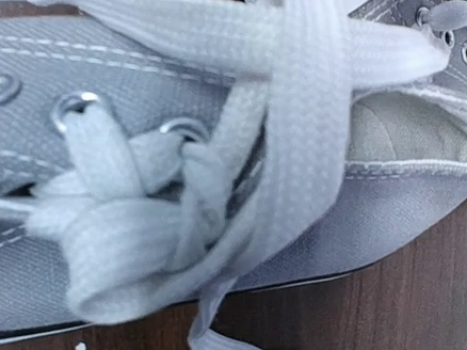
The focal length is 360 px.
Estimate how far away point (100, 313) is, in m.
0.044
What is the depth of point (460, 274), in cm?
16.0
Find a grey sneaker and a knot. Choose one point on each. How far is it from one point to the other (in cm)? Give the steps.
Grey sneaker: at (160, 150), depth: about 4.9 cm
Knot: at (133, 217), depth: about 4.6 cm
Gap across the image: about 0.9 cm
Depth gap = 4.9 - 4.6 = 0.3 cm
Total distance = sqrt(gap across the image^2 + depth gap^2) = sqrt(0.9^2 + 0.3^2) = 0.9 cm
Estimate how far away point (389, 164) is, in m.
0.079
